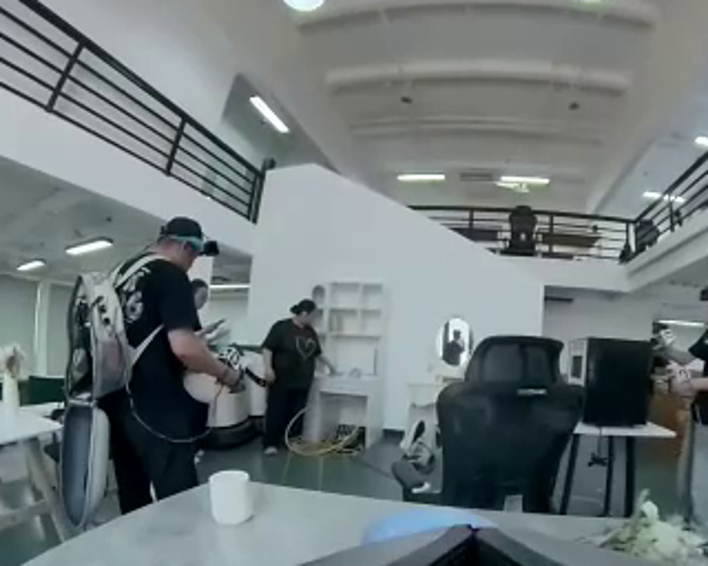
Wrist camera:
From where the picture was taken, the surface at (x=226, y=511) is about 2.0 feet away.
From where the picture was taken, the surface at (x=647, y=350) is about 4.0 feet away.
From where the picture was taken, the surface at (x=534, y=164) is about 21.6 feet away.
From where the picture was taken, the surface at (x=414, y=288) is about 13.0 feet away.
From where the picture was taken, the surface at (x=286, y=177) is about 16.0 feet away.
